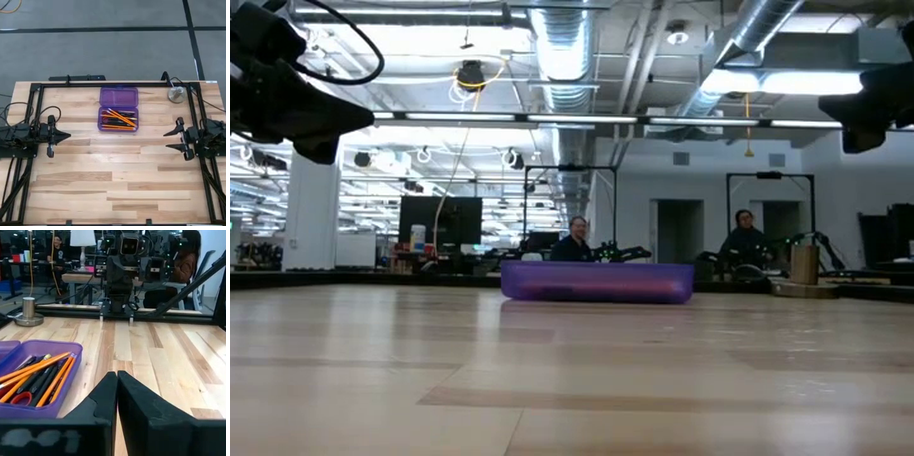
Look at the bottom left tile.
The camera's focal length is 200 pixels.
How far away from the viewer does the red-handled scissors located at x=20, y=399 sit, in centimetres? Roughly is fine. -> 31 centimetres
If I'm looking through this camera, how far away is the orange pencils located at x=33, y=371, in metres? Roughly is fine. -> 0.36 metres
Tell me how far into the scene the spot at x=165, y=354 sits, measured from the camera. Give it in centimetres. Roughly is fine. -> 51 centimetres
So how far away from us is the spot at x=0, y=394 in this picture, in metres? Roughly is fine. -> 0.31 metres
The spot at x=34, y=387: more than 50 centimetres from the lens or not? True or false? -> False
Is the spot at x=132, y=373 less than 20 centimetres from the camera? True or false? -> False
